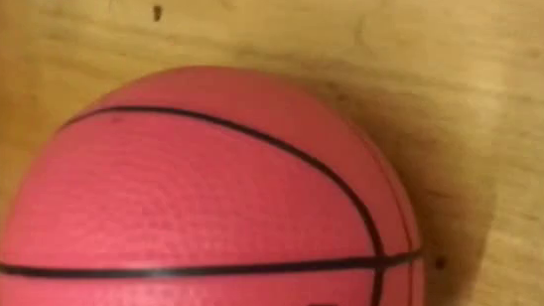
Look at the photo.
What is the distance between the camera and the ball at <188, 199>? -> 184 mm
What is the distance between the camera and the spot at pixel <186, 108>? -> 199 mm
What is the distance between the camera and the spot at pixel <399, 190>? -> 212 mm
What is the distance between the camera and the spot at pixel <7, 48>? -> 357 mm
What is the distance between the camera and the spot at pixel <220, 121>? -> 195 mm
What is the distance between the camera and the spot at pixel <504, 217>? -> 225 mm
